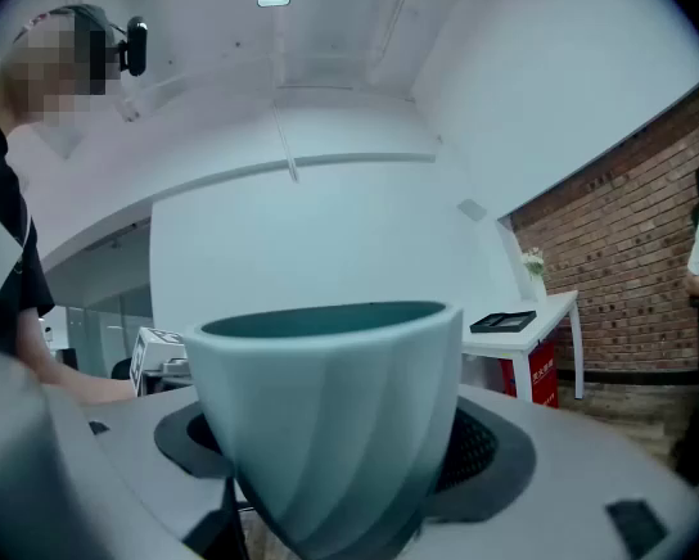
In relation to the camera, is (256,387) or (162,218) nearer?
(256,387)

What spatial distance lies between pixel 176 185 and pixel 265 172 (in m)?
0.62

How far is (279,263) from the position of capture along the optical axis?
1.02m

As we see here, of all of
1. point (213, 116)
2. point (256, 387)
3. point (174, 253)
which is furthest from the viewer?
point (213, 116)

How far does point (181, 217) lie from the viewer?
3.076 feet

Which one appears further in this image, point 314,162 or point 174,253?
point 314,162

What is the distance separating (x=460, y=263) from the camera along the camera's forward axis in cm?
130.1

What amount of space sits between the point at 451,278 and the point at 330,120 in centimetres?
150.7

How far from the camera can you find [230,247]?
978mm

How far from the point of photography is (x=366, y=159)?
130.7cm

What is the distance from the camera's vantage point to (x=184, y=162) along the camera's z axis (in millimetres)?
971

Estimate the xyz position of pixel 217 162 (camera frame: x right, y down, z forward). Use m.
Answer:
(-0.878, -0.796, 1.022)

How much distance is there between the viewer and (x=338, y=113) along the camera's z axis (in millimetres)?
1302

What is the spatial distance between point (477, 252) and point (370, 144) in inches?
45.72

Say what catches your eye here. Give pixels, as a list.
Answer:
- cup (330, 423)

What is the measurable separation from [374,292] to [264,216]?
2.595 feet

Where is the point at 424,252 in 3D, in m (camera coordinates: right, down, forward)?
(0.502, -0.183, 1.246)

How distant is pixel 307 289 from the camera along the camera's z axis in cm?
102.9
